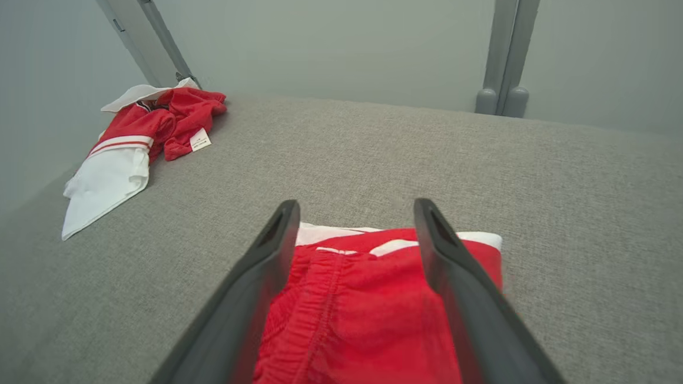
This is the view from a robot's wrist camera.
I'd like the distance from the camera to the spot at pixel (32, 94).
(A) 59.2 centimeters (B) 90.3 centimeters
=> A
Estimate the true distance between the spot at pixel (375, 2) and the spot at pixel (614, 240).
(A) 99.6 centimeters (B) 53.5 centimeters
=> B
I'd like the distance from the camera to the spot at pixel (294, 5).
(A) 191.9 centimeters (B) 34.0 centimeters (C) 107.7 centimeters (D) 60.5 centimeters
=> D
